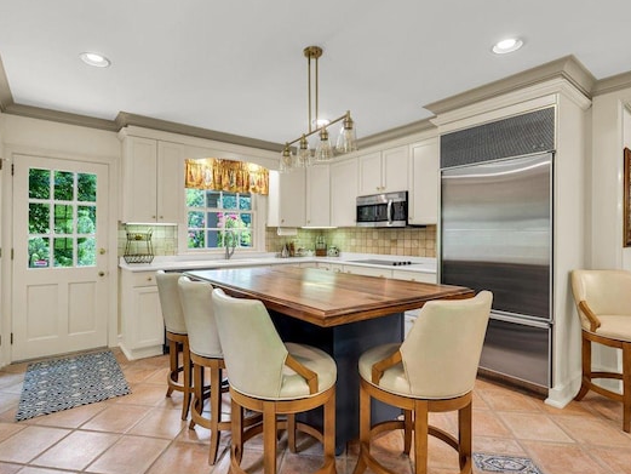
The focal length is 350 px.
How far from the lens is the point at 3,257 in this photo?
123 inches

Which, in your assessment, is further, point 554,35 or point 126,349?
point 126,349

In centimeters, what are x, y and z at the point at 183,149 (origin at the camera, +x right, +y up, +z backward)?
(-155, 101, -399)

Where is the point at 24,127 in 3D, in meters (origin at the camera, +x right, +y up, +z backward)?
(-2.87, 1.08, -3.26)

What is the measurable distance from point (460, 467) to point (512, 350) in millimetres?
1556

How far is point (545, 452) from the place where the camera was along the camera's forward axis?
2.13 meters

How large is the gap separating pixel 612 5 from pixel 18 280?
16.2 feet

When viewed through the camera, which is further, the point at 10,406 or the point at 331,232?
the point at 331,232

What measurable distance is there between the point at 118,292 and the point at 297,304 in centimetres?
309

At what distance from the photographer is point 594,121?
9.84 feet

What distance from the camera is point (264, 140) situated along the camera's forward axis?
4572 millimetres

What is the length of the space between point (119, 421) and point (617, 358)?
12.5 ft

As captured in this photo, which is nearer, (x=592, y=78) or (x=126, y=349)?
(x=592, y=78)

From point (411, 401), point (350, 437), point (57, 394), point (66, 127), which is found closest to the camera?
point (411, 401)

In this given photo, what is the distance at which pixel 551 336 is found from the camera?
9.09 ft

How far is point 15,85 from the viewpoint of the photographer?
9.10ft

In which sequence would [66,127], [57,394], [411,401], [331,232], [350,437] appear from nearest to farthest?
1. [411,401]
2. [350,437]
3. [57,394]
4. [66,127]
5. [331,232]

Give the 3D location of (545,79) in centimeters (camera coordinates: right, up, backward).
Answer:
(166, 115, -270)

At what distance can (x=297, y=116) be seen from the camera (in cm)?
368

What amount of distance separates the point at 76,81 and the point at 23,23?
80 centimetres

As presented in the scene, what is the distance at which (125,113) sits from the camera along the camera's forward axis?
11.3ft

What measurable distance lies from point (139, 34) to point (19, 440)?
8.53ft

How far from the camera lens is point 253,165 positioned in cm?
479
